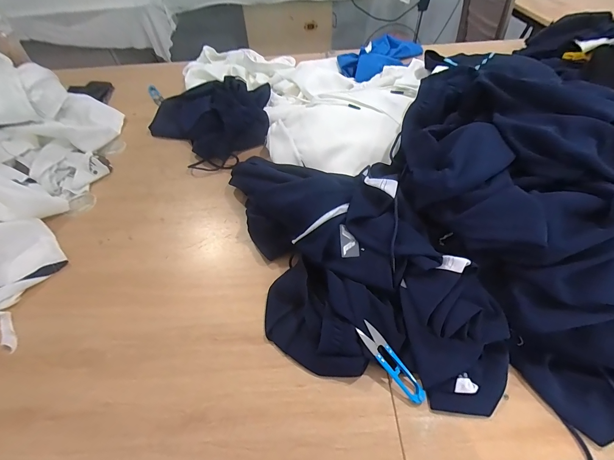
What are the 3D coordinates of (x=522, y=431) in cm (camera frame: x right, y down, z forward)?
(26.7, 25.0, 37.1)

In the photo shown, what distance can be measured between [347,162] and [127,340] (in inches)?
19.41

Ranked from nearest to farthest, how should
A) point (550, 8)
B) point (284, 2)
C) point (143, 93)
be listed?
1. point (143, 93)
2. point (550, 8)
3. point (284, 2)

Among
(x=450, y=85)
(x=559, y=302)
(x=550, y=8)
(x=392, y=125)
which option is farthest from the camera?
(x=550, y=8)

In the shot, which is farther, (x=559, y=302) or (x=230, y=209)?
(x=230, y=209)

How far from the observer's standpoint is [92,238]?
0.60 meters

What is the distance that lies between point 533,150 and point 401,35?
2.07 m

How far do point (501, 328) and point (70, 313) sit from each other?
26.82 inches

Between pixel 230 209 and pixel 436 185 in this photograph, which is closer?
pixel 436 185

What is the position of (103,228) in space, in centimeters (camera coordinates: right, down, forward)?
(-42.1, -0.3, 62.1)

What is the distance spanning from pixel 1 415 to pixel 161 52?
1.67m

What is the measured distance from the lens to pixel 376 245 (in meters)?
0.46

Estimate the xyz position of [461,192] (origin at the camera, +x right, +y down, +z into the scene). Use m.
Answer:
(0.218, -0.052, 0.421)

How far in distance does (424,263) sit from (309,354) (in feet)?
0.67

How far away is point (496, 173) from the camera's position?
0.42 meters

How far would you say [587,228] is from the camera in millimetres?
368

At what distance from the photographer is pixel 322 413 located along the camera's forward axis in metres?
0.39

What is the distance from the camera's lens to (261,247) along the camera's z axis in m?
0.55

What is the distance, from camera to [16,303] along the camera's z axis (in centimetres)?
52.2

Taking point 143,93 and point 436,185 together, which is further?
point 143,93

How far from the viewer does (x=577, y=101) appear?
414 millimetres

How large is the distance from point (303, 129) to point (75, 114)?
0.63 m

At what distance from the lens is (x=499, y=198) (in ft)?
1.27
